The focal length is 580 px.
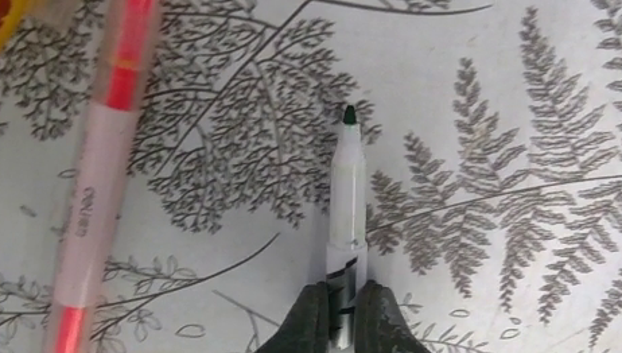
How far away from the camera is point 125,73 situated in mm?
122

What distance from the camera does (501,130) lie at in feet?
0.450

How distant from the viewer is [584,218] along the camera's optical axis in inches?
5.71

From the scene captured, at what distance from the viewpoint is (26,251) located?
0.464ft

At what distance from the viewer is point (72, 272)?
5.27 inches

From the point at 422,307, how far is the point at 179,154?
73 mm

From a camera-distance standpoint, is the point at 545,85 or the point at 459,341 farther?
the point at 459,341

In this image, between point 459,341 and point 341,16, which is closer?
point 341,16

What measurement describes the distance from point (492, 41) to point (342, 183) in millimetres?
47

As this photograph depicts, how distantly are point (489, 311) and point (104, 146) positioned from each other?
10.5cm

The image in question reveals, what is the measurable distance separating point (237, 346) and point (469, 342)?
6.3 cm

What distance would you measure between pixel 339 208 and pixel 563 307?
0.072m

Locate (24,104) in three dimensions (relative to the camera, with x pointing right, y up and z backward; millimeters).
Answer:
(-61, 15, -131)

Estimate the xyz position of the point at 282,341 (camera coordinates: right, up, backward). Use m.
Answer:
(-0.005, -0.029, -0.099)

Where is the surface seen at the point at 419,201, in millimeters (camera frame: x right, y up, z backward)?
(27, -6, -142)

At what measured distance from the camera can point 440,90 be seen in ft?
0.439

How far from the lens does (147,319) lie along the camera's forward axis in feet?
0.488

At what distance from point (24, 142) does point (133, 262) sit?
0.118 feet

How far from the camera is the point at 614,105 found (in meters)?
0.136

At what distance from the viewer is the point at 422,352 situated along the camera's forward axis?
0.304 feet

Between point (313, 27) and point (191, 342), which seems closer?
point (313, 27)
